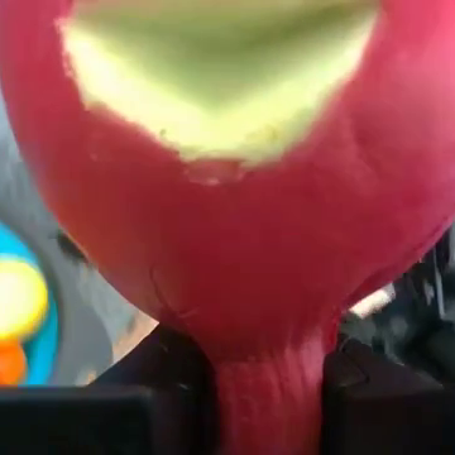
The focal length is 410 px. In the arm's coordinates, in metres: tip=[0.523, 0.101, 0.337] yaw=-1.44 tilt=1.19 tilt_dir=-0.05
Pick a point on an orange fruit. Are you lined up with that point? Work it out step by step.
Orange fruit: at (6, 367)
Spot straight below the gripper: (240, 302)
Error right in the picture ≈ -0.060 m
Error up in the picture ≈ 0.033 m, after correcting for the viewing angle (in raw pixels, the point is below the landing spot)
Picture right, in the arm's axes = (cos(yaw), sin(yaw)) = (cos(-1.44), sin(-1.44)) = (0.130, -0.991)
Picture up, in the arm's axes = (-sin(yaw), cos(yaw)) = (0.991, 0.130)
Move = error right * picture right + error up * picture up = -0.060 * (0.130, -0.991) + 0.033 * (0.991, 0.130) = (0.025, 0.064) m
Goal = tip + move = (0.523, 0.101) + (0.025, 0.064) = (0.548, 0.165) m
Distance to move = sqrt(0.025^2 + 0.064^2) = 0.069 m
Lined up (within 0.02 m)? 0.069 >= 0.02, so no
